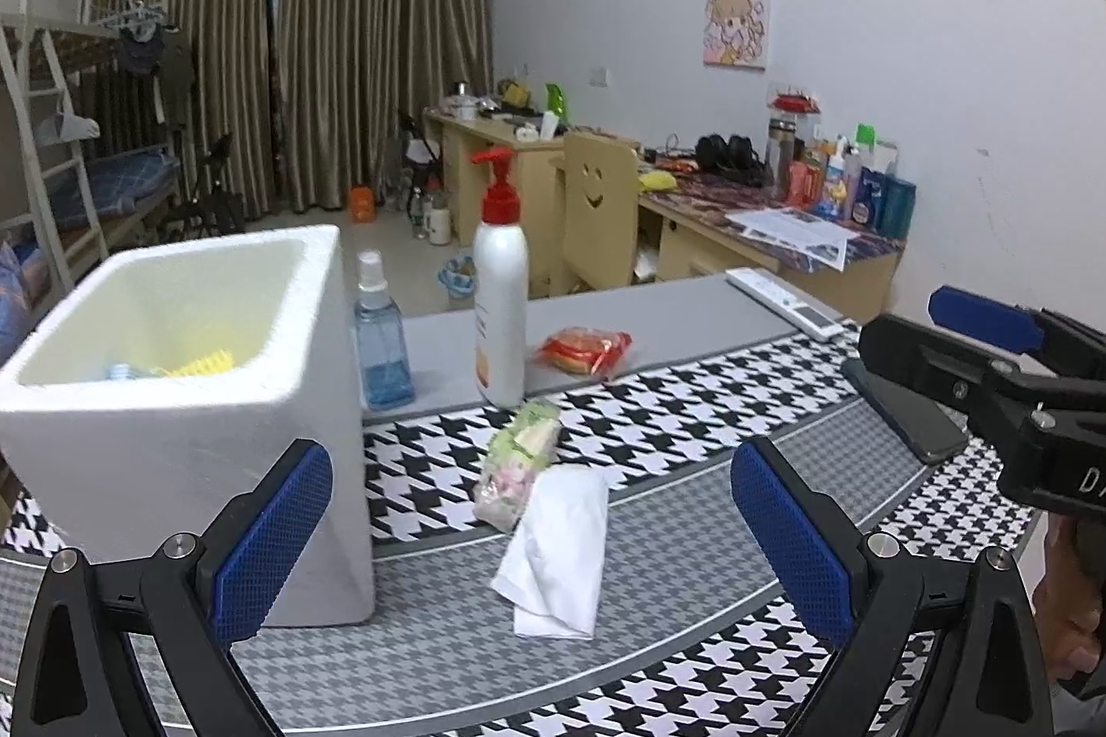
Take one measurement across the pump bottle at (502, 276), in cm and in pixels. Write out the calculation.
Physical size: about 3.9 cm
Opposite edges: (475, 277), (528, 276)
Size in the image = sqrt((528 - 475)^2 + (277 - 276)^2) = 53 px
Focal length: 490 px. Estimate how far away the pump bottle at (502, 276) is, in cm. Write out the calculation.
Depth = focal length * physical size / size in the image = 490 * 3.9 / 53 = 36.1 cm
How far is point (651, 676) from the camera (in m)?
0.187
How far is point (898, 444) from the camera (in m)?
0.333
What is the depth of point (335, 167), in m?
3.406
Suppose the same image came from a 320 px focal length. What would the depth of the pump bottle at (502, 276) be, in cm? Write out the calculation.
Depth = focal length * physical size / size in the image = 320 * 3.9 / 53 = 23.5 cm
